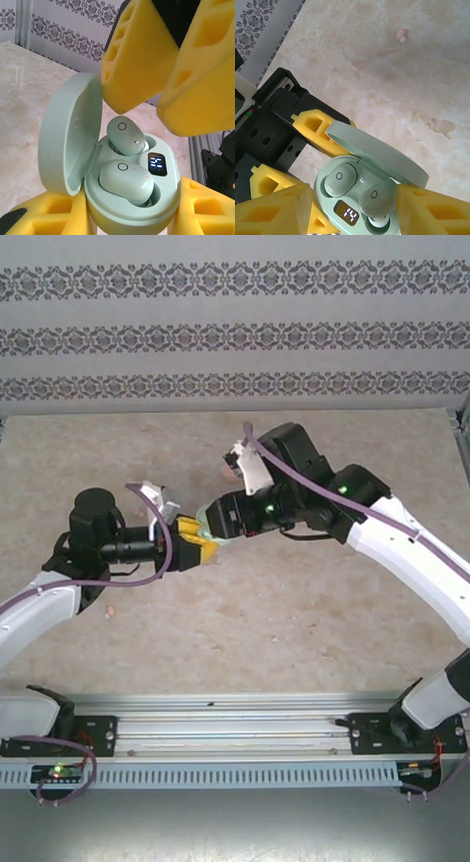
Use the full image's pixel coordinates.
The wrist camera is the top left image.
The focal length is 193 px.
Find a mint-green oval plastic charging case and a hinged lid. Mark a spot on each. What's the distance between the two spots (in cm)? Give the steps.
Mint-green oval plastic charging case: at (125, 211), depth: about 6.8 cm
Hinged lid: at (66, 132), depth: about 6.2 cm
Offset across the image: about 3.4 cm
Depth offset = 6.8 - 6.2 = 0.6 cm
Total distance = sqrt(offset across the image^2 + depth offset^2) = sqrt(3.4^2 + 0.6^2) = 3.5 cm
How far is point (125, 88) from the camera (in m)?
0.102
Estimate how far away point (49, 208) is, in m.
0.069
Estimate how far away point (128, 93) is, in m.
0.104
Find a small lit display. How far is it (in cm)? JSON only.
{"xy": [157, 164], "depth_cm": 9.0}
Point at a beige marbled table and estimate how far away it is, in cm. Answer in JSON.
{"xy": [7, 98], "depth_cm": 45.2}
